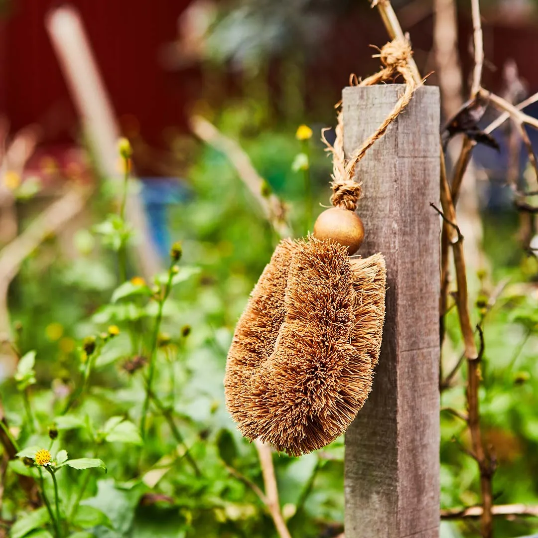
Straight-line distance, the coir scrub brush located at <311, 323> to the wooden bead located at <340, 228>: 1.9 inches.
Between the spot at pixel <249, 452> and the coir scrub brush located at <311, 323>, the one closer to the camera is the coir scrub brush located at <311, 323>.
The Euclidean distance from the spot at pixel <322, 251> to the spot at pixel <328, 273> measures 0.4 inches.
The camera sees the spot at pixel <357, 119> at a depth of 20.7 inches.
Measured from the camera, the wooden bead is 19.6 inches away.
The spot at pixel <328, 273> appears at a camera distance of 19.2 inches.
The spot at pixel <322, 251> appears at a camera distance of 19.3 inches.
